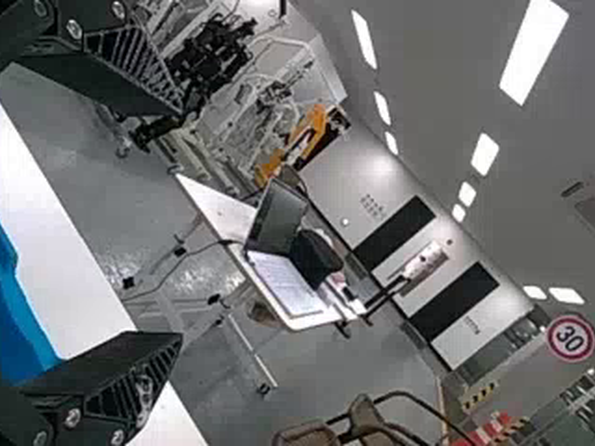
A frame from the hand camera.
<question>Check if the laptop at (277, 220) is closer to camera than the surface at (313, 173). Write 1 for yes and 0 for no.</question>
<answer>1</answer>
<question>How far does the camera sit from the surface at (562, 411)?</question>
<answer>844.8 centimetres</answer>
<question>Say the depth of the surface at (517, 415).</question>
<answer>660.9 centimetres</answer>
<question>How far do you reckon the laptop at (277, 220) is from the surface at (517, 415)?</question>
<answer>732.2 centimetres</answer>
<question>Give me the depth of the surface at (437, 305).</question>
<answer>903.0 centimetres</answer>
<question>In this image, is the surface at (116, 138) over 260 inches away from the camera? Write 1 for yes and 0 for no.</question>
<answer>0</answer>
